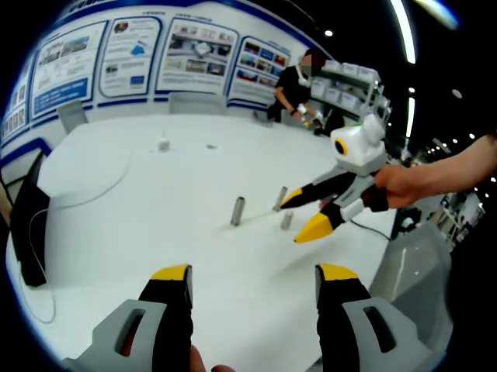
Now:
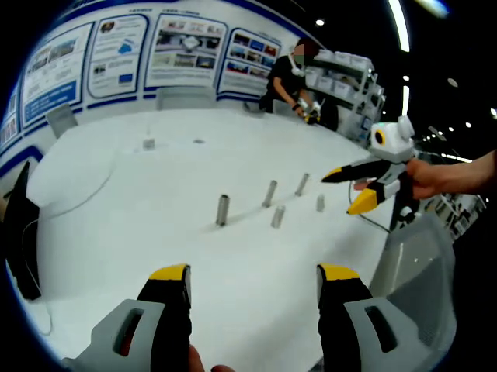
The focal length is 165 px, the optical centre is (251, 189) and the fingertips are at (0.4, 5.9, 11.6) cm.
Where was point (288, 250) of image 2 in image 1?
[295, 253]
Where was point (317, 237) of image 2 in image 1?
[322, 242]
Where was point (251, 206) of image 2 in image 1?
[263, 209]
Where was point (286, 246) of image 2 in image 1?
[293, 248]
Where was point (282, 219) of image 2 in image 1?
[290, 223]
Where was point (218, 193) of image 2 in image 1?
[234, 195]
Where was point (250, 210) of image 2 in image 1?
[262, 213]
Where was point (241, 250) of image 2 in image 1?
[253, 249]
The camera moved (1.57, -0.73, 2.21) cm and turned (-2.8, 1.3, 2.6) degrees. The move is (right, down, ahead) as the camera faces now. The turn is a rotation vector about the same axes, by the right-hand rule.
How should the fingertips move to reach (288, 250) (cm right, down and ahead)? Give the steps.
Match in image 1: (295, 253)
Lens distortion: small
With the camera's turn undone = (295, 253) rotated by (2.8, -1.3, -2.6) degrees = (293, 242)
Parallax in y = 242 - 250 = -8 px, too small to triangulate
Depth by eye: about 25.0 cm
Right of the camera: about 6.1 cm
Down from the camera: about 9.9 cm
Offset = (right, down, depth) - fingertips = (6.1, 9.9, 25.0) - (0.4, 5.9, 11.6) = (5.7, 4.0, 13.4) cm
Is that point where the fingertips would close? no
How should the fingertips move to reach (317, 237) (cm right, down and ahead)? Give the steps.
Match in image 1: (322, 242)
Lens distortion: small
With the camera's turn undone = (322, 242) rotated by (2.8, -1.3, -2.6) degrees = (319, 230)
Parallax in y = 230 - 237 = -7 px, too small to triangulate
Depth by eye: about 28.6 cm
Right of the camera: about 12.5 cm
Down from the camera: about 9.1 cm
Offset = (right, down, depth) - fingertips = (12.5, 9.1, 28.6) - (0.4, 5.9, 11.6) = (12.1, 3.2, 17.0) cm
Is that point where the fingertips would close? no
